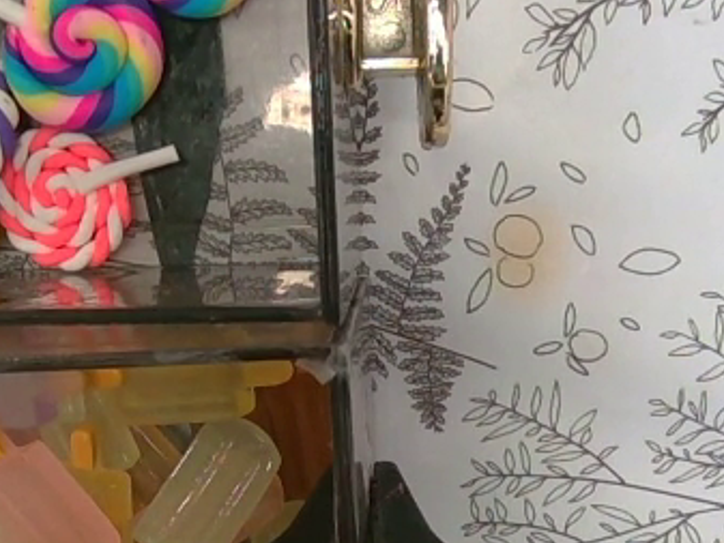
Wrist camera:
Prompt: Please determine how far apart the spot at (x=609, y=204) and the spot at (x=409, y=273) are. Measure in cm.
Response: 3.8 cm

Prompt: Find the real distance, not the image one, between the spot at (x=555, y=9) and the spot at (x=432, y=443). Measure in cm.
Response: 8.1 cm

Prompt: camera to the spot at (x=609, y=204) distance pls
Measure in cm.
Response: 15.5 cm

Prompt: Give me the depth of the spot at (x=129, y=230). Measure in cm.
Response: 15.7 cm

